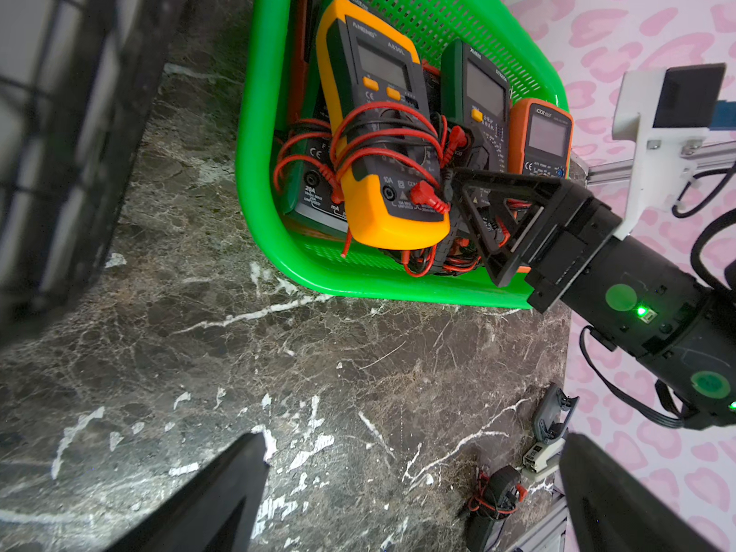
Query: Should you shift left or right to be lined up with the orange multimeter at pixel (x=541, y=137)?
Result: right
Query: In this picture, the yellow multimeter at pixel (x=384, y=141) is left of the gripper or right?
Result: left
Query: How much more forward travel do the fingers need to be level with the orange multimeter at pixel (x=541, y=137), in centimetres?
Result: 30.0
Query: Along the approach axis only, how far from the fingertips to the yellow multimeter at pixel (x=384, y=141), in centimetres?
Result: 11.9
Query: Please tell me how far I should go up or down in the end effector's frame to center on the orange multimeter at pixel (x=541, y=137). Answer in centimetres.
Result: 6.1 up
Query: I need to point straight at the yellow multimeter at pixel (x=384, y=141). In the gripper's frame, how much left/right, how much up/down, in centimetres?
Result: 1.6 left and 7.2 up
